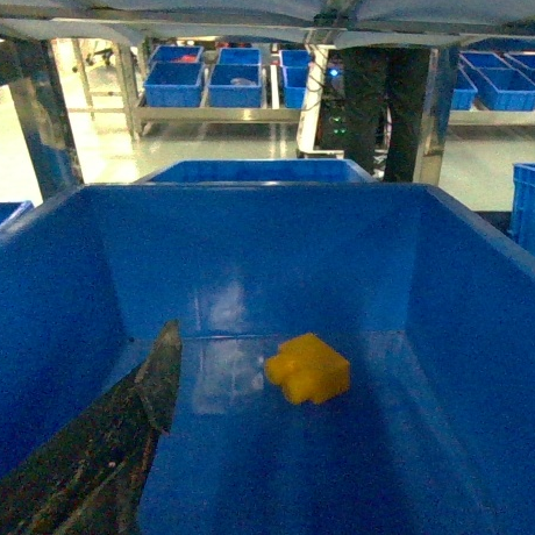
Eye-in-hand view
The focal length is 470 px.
Side to side, the width of the orange-yellow block is about 7cm.
The deep blue bin at (x=449, y=436) and the orange-yellow block at (x=309, y=371) sit about 13cm from each other.
The z-distance from the camera to the deep blue bin at (x=449, y=436) is 38cm.
